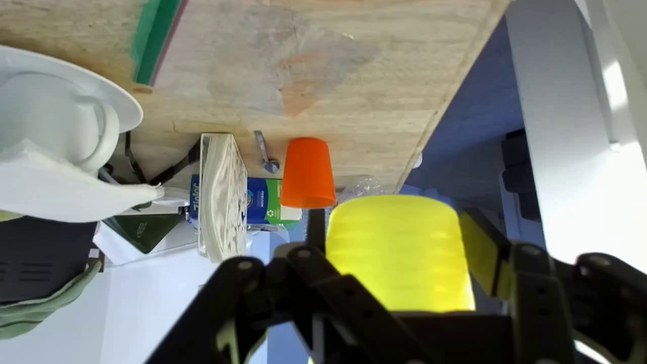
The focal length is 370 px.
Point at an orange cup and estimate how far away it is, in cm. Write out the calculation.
Pixel: (308, 175)
Edge pixels: (283, 173), (332, 173)
Apparent size = 332 − 283 = 49 px
True size ≈ 6.9 cm
Distance = focal length × true size ÷ apparent size = 370 × 6.9 ÷ 49 = 52.1 cm
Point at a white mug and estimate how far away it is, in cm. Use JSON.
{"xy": [50, 117], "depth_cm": 31.1}
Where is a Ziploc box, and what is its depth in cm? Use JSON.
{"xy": [266, 202], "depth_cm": 67.4}
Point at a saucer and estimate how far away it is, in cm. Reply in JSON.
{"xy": [130, 108], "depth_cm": 37.3}
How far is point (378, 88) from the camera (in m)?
0.373
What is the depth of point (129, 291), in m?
2.107
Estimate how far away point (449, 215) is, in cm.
15.7
